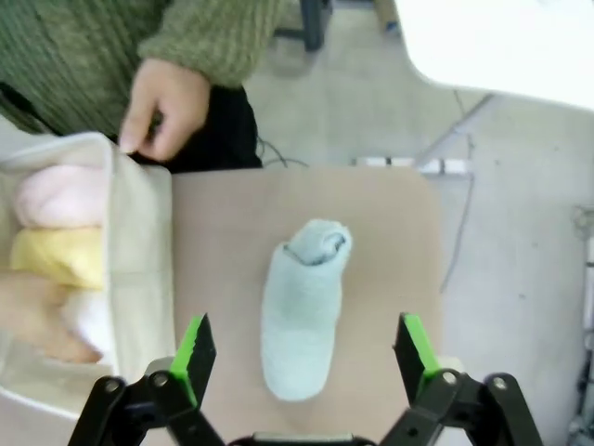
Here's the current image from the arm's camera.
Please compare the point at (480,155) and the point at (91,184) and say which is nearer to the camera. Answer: point at (91,184)
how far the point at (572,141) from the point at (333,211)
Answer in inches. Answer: 68.6
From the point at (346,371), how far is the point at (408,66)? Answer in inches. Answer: 56.5
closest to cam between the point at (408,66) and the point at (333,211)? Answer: point at (333,211)
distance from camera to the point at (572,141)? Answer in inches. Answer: 51.7
